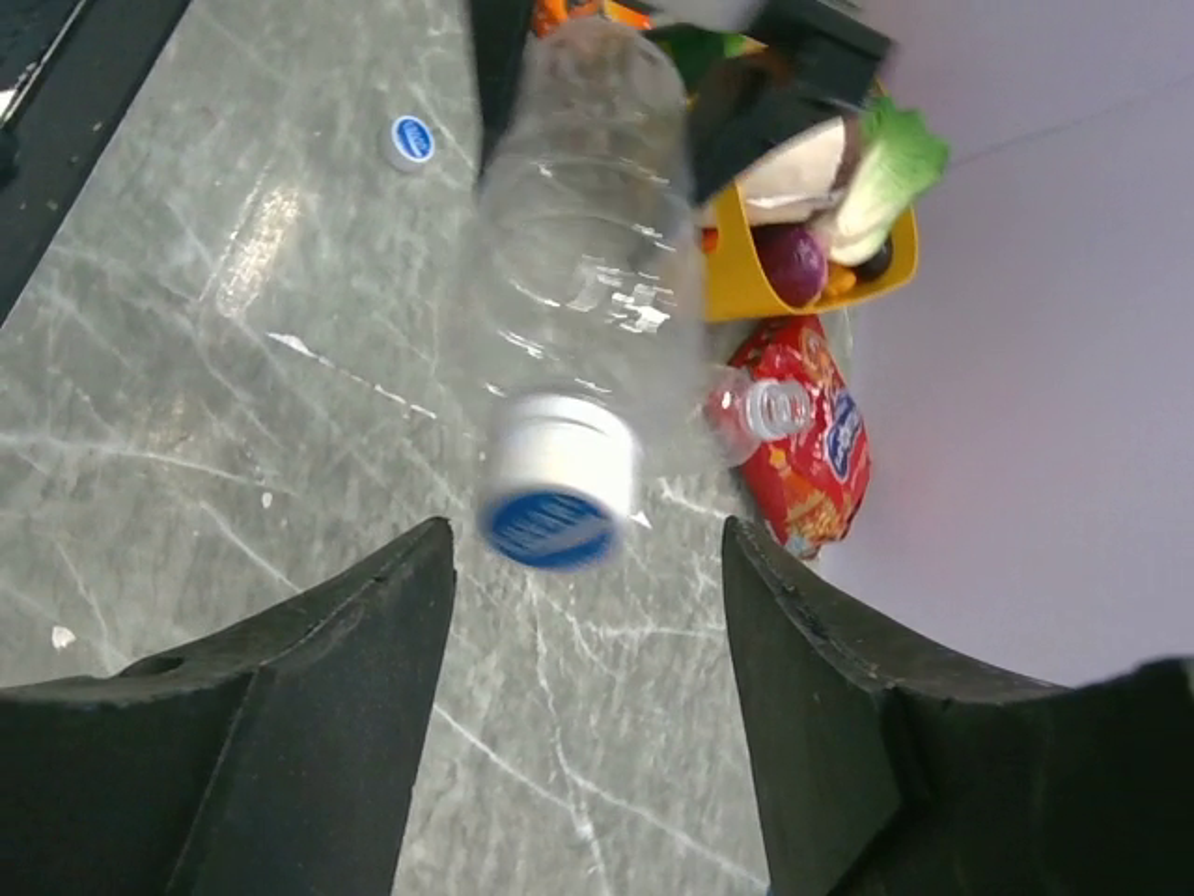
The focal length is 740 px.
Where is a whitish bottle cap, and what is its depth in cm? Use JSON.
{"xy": [407, 140], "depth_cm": 45.5}
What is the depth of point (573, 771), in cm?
52.8
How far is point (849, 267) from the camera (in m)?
0.735
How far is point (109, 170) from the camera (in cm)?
35.2
